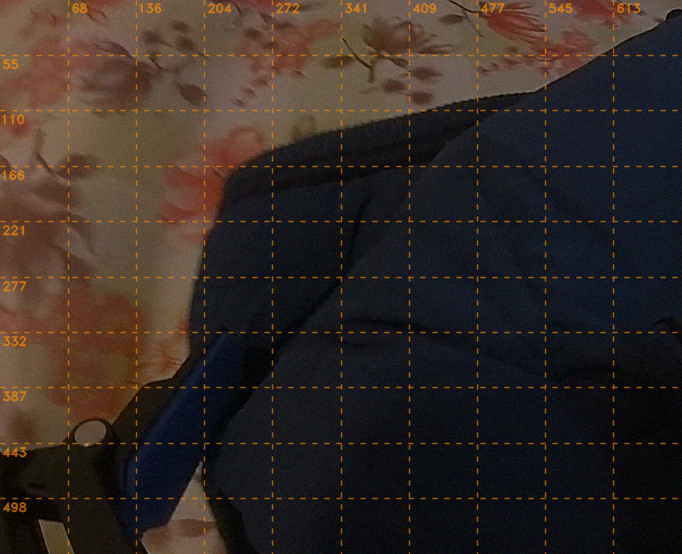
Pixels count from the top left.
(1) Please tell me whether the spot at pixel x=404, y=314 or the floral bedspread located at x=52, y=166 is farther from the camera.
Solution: the floral bedspread located at x=52, y=166
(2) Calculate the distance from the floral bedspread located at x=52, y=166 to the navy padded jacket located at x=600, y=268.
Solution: 9.6 inches
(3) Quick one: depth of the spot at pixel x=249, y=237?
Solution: 5.8 inches
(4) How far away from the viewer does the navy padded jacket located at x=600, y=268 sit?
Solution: 4.3 inches
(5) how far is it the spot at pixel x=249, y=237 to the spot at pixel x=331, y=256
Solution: 1.1 inches
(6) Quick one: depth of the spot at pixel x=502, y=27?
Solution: 12.4 inches
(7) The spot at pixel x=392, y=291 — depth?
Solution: 4.4 inches
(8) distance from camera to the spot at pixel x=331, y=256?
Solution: 5.4 inches
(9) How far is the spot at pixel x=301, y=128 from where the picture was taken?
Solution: 10.3 inches
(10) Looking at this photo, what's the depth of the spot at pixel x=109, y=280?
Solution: 8.0 inches
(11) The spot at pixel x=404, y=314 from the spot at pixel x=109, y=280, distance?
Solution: 6.0 inches
